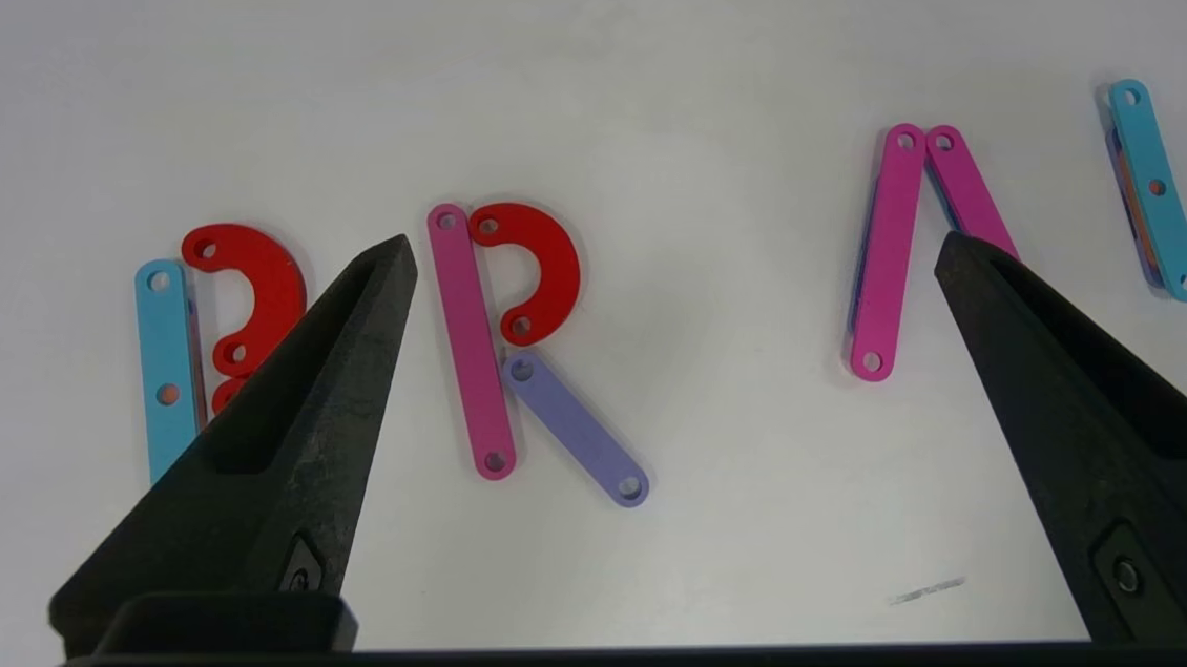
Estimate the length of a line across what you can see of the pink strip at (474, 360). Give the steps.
True size: about 13.1 cm
Edges: (443, 204), (498, 478)
Size in the image = sqrt((498 - 443)^2 + (478 - 204)^2) = 279 px
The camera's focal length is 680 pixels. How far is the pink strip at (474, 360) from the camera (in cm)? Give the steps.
Depth = focal length * true size / size in the image = 680 * 13.1 / 279 = 31.9 cm
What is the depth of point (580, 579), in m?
0.30
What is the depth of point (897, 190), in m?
0.34
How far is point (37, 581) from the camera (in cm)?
28.5
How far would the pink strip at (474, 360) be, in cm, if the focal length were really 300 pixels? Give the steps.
Depth = focal length * true size / size in the image = 300 * 13.1 / 279 = 14.1 cm
